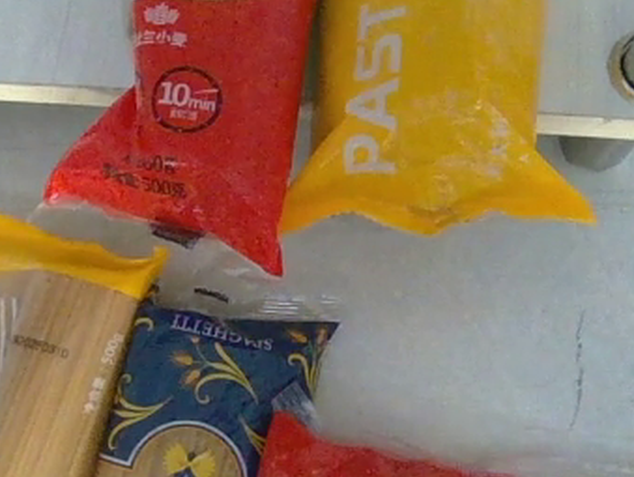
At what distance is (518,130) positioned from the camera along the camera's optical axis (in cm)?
22.6

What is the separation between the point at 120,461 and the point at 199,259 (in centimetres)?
9.3

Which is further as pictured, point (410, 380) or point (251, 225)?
point (410, 380)

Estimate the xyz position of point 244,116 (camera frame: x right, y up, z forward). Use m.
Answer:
(-0.022, 0.036, 0.217)

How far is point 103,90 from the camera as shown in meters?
0.27

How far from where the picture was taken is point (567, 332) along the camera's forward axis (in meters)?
0.31

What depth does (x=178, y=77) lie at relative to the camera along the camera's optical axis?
21.5 centimetres

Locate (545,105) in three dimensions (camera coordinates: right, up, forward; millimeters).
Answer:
(75, 44, 261)

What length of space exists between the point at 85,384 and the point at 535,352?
0.579ft

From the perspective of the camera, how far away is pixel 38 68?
0.890ft

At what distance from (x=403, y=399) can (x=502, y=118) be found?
125mm

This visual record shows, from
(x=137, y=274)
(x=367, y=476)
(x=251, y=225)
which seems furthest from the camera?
(x=137, y=274)

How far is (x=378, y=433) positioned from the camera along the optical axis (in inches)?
11.61

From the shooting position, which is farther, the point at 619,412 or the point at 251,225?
the point at 619,412

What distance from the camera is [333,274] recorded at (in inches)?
12.34

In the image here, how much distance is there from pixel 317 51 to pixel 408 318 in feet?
0.39

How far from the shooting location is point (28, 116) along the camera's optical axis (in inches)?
13.27

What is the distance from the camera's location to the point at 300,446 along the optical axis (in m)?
0.26

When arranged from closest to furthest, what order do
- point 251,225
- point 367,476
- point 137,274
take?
point 251,225 → point 367,476 → point 137,274

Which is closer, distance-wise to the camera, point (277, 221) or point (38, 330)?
point (277, 221)

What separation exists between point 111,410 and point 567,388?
17.6 centimetres

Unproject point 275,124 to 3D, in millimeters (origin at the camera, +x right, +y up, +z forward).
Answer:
(-13, 34, 223)
